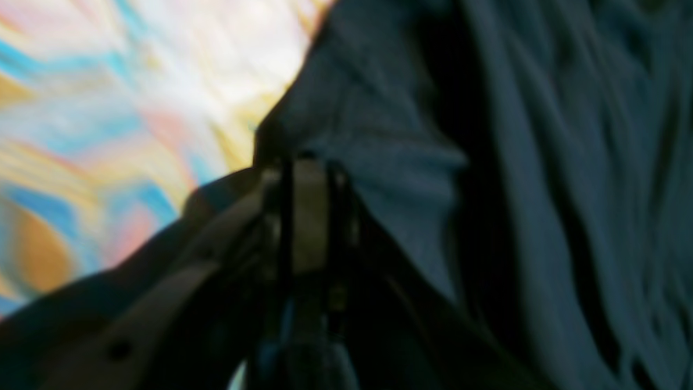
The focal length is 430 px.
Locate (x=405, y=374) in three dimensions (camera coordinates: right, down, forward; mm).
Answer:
(10, 30, 70)

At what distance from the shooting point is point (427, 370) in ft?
0.206

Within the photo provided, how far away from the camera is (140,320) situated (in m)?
0.064

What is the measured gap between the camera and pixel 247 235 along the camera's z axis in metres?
0.088

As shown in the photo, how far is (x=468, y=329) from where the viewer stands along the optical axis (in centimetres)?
6.7

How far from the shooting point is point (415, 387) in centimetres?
6.7

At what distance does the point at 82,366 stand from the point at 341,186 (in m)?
0.061

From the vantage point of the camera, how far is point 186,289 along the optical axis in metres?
0.072

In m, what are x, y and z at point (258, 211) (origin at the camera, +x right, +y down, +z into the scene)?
(-0.020, 0.004, 0.093)

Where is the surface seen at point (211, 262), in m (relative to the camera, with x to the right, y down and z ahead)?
(-0.026, 0.013, 0.079)

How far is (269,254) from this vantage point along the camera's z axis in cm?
9.0

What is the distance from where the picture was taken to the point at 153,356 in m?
0.058

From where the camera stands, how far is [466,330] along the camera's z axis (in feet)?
0.220
